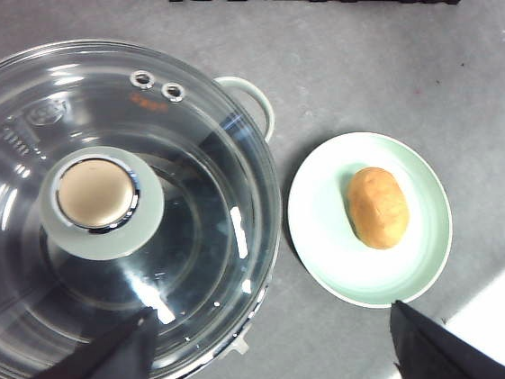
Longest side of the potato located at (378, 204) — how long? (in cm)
9.2 centimeters
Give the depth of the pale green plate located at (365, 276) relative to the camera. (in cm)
47.2 centimeters
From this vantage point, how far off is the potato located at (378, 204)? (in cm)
44.0 centimeters
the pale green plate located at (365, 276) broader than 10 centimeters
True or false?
true
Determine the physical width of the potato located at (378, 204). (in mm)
63 millimeters
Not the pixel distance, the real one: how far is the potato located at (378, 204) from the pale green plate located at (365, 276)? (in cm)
8.9 centimeters
